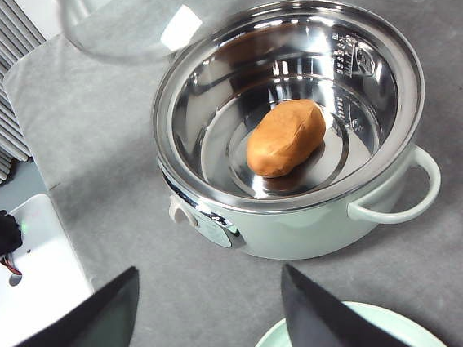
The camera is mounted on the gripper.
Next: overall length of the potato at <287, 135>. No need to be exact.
9 cm
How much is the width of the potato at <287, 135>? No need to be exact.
6 cm
